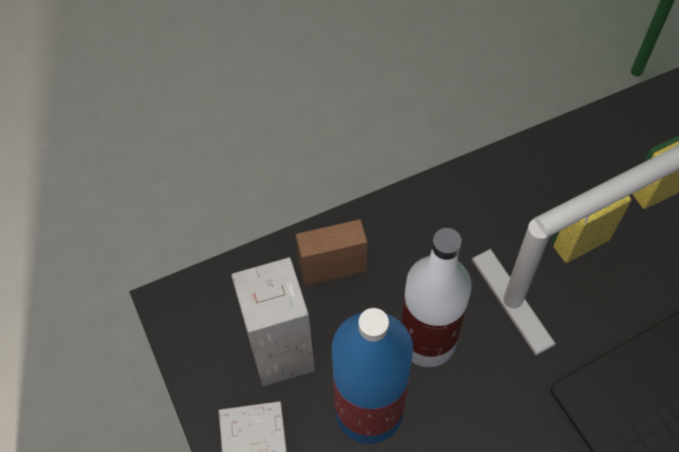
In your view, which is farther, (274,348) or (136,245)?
(136,245)

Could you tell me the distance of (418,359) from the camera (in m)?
1.264

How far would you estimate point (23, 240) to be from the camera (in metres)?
2.109

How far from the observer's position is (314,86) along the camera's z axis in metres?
2.286

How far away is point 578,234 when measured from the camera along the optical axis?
121.2 centimetres

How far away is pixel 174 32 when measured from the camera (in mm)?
2366

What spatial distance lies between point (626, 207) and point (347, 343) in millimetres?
431

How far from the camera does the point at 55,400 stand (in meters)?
1.943

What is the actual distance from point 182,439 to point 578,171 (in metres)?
0.960

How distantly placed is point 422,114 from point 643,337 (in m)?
1.066

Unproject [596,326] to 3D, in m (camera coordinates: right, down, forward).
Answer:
(0.346, 0.136, 1.303)

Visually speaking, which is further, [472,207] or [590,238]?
[472,207]

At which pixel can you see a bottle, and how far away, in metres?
(370,375), 1.017 metres

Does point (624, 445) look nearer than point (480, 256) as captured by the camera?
Yes

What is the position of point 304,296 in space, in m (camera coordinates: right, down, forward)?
(-0.048, 0.097, 1.329)

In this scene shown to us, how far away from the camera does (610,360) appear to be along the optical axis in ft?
4.160

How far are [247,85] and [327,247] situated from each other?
111.1cm

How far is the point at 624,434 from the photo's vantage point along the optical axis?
1.222 metres
